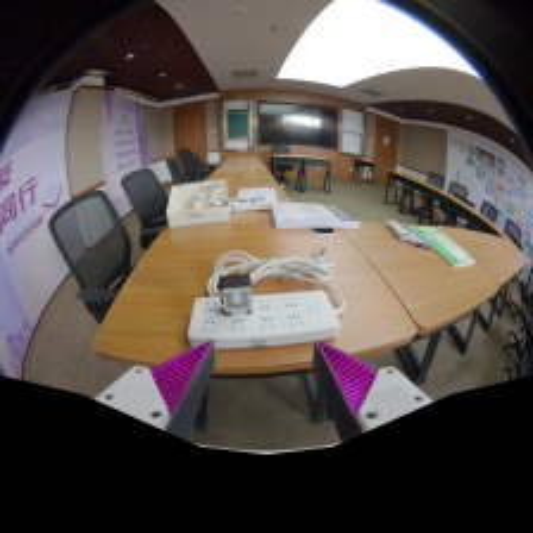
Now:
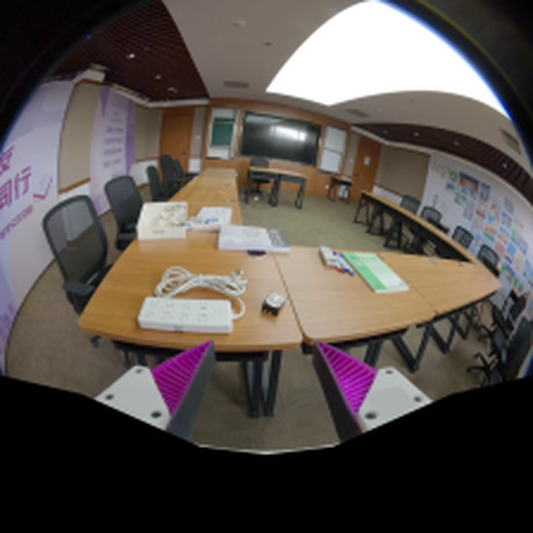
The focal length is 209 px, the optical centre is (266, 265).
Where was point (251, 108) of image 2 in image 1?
[263, 97]
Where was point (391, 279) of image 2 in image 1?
[459, 253]
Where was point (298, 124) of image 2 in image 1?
[313, 109]
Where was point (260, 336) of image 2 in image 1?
[373, 335]
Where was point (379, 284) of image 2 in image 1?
[454, 258]
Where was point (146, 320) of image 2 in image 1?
[203, 336]
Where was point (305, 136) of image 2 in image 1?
[322, 121]
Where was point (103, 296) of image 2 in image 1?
[128, 303]
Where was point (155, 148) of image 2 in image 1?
[170, 147]
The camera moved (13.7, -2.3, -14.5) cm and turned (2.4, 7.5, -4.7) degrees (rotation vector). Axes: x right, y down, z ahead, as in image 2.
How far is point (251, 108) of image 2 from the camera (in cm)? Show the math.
In image 1: (263, 97)
Lens distortion: too large to triangulate
Depth by eye ≈ 440.0 cm
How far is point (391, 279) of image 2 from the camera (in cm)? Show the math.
In image 1: (459, 253)
Lens distortion: too large to triangulate
Depth by eye ≈ 74.8 cm
